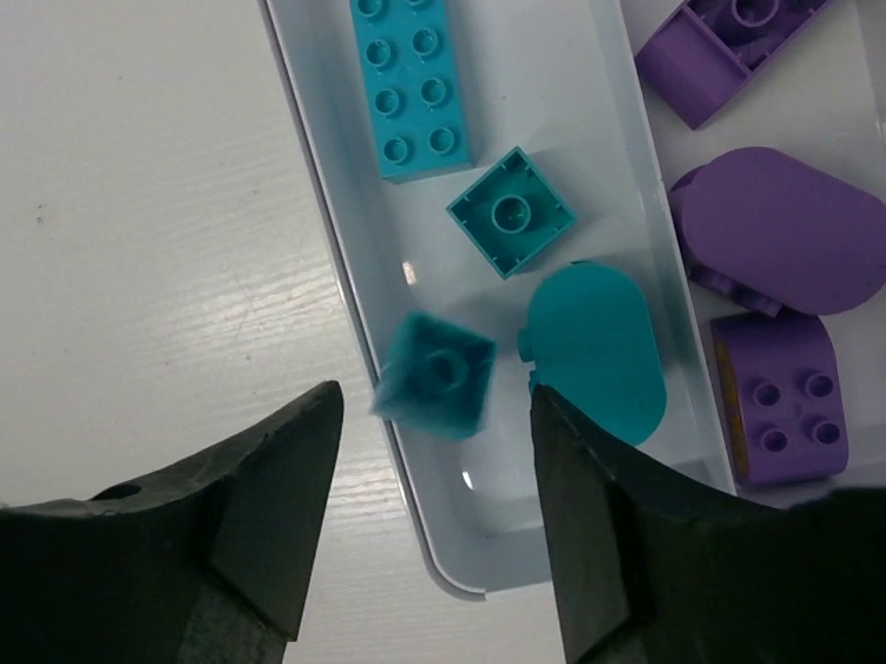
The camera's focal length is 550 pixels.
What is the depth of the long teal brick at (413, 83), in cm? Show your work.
Actual span ≈ 3.1 cm
Edges: (365, 92), (455, 77)
Span in the image = √((455 − 365)² + (92 − 77)²) = 91 px
Distance = focal length × actual span / span in the image = 550 × 3.1 / 91 = 18.7 cm
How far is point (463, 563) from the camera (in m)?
0.20
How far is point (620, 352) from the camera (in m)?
0.17
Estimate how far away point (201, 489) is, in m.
0.08
